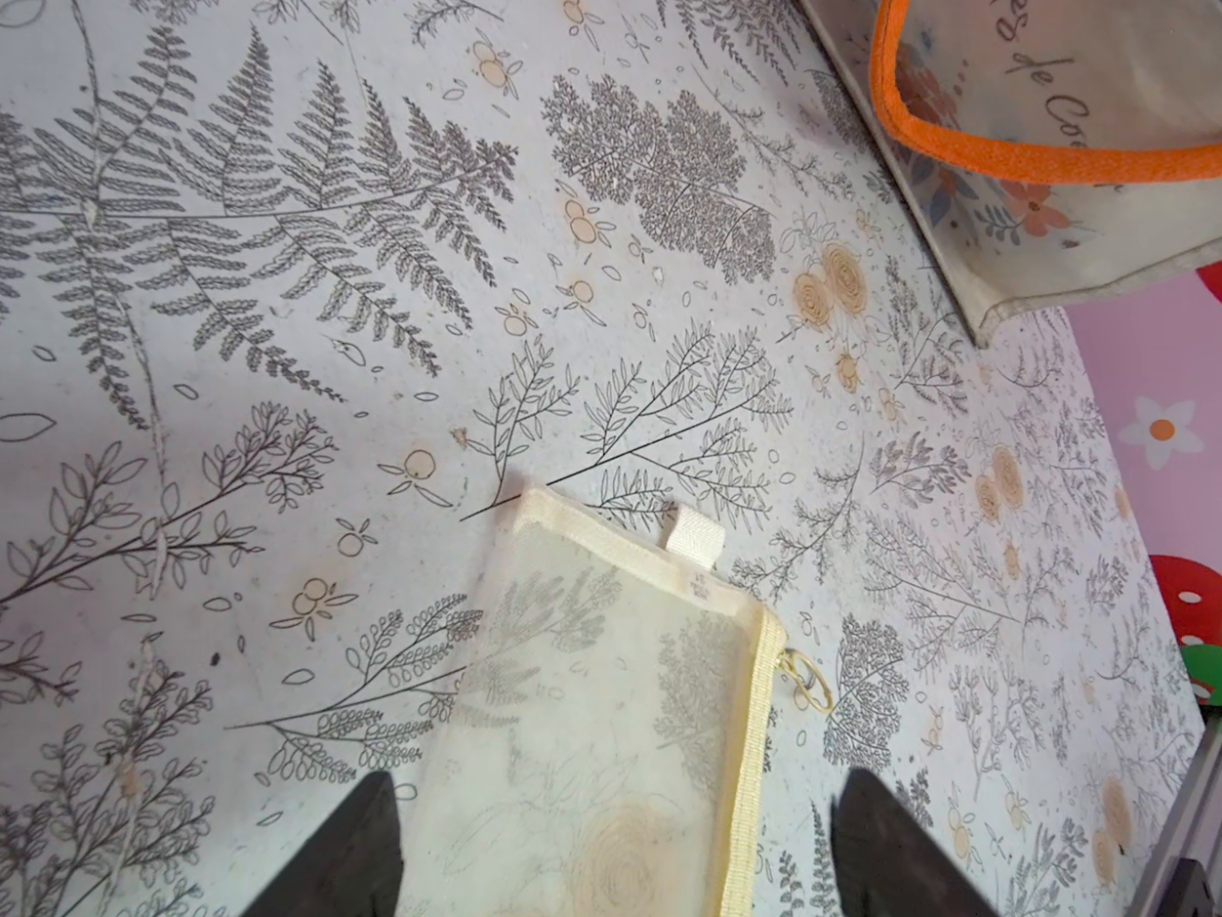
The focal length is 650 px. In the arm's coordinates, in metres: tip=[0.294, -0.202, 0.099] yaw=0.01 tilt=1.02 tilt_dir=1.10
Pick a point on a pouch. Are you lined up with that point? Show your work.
Pouch: at (608, 829)
Going straight down, the gripper lands at: (414, 760)
Offset right in the image ≈ 0.059 m
Offset up in the image ≈ -0.020 m
Image right, in the arm's axes = (cos(yaw), sin(yaw)) = (cos(0.01), sin(0.01)) = (1.000, 0.010)
Image up, in the arm's axes = (-sin(yaw), cos(yaw)) = (-0.010, 1.000)
Move = offset right × image right + offset up × image up = 0.059 × (1.000, 0.010) + (-0.020) × (-0.010, 1.000) = (0.059, -0.019) m
New position = tip + move = (0.294, -0.202) + (0.059, -0.019) = (0.353, -0.221) m
Distance to move = √(0.059² + (-0.019)²) = 0.062 m
Lined up (within 0.02 m)? 0.062 ≥ 0.02, so no
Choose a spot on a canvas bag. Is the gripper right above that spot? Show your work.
Canvas bag: at (1135, 148)
Going straight down, the gripper lands at: (414, 760)
Offset right in the image ≈ 0.245 m
Offset up in the image ≈ 0.221 m
Image right, in the arm's axes = (cos(yaw), sin(yaw)) = (cos(0.01), sin(0.01)) = (1.000, 0.010)
Image up, in the arm's axes = (-sin(yaw), cos(yaw)) = (-0.010, 1.000)
Move = offset right × image right + offset up × image up = 0.245 × (1.000, 0.010) + 0.221 × (-0.010, 1.000) = (0.243, 0.223) m
New position = tip + move = (0.294, -0.202) + (0.243, 0.223) = (0.537, 0.021) m
Distance to move = √(0.243² + 0.223²) = 0.330 m
Lined up (within 0.02 m)? 0.330 ≥ 0.02, so no
